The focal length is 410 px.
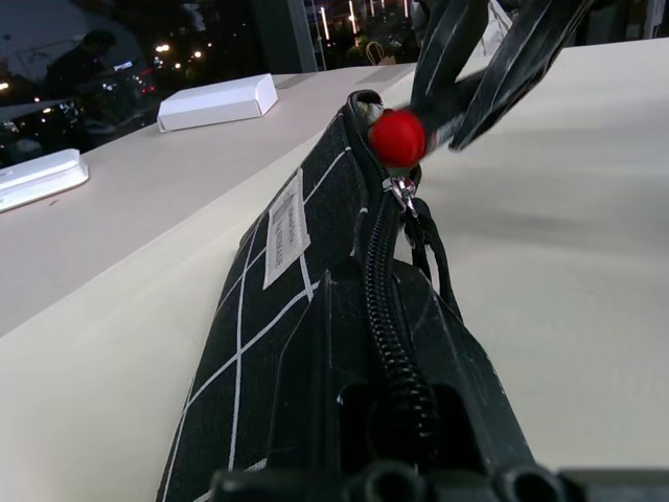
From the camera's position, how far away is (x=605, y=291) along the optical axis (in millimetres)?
177

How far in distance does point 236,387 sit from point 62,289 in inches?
8.53

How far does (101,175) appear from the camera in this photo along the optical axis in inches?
20.09

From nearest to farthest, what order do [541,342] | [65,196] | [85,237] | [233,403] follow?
[233,403] → [541,342] → [85,237] → [65,196]

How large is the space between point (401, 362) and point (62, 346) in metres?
0.228

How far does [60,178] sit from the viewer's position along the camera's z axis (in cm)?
47.6

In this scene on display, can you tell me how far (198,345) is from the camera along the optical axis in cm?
20.1

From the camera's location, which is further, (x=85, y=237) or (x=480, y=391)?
(x=85, y=237)

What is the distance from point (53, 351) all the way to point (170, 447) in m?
0.112

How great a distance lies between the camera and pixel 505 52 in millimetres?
141

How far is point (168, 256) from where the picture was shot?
0.286 meters

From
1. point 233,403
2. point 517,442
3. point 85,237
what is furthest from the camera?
point 85,237

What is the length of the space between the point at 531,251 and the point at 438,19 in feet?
0.399

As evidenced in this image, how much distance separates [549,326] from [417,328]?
0.126 m

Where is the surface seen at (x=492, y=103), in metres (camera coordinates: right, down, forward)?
(0.057, -0.053, 0.144)

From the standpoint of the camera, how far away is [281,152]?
43.2 centimetres

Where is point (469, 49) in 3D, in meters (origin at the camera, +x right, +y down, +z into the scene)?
(0.054, -0.079, 0.160)

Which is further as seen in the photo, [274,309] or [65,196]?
[65,196]

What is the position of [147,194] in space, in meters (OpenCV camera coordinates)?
(-0.187, -0.057, 0.411)

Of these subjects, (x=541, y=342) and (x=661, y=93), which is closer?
(x=541, y=342)

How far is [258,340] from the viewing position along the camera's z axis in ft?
0.452

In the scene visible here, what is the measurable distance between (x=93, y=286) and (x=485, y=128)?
0.258m

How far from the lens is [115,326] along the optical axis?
0.228 m
